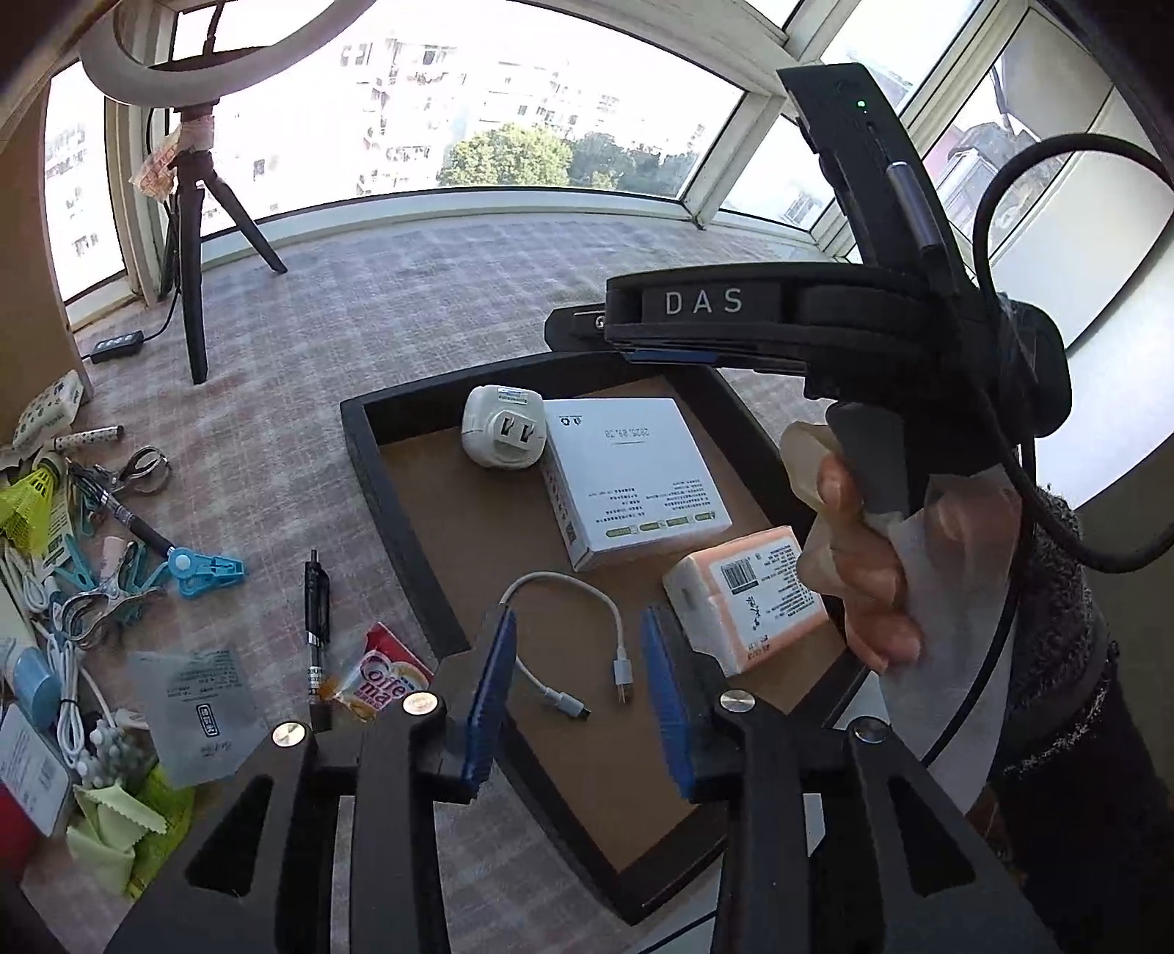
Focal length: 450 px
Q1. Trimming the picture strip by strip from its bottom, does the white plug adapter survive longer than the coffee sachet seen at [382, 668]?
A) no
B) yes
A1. B)

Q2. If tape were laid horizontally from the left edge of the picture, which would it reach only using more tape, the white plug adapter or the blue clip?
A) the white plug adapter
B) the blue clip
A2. A)

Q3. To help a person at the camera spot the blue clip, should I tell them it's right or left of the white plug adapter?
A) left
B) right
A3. A)

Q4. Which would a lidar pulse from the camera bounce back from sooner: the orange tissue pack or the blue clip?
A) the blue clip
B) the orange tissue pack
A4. A)

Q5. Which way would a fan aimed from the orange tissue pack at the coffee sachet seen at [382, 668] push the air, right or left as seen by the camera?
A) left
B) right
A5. A)

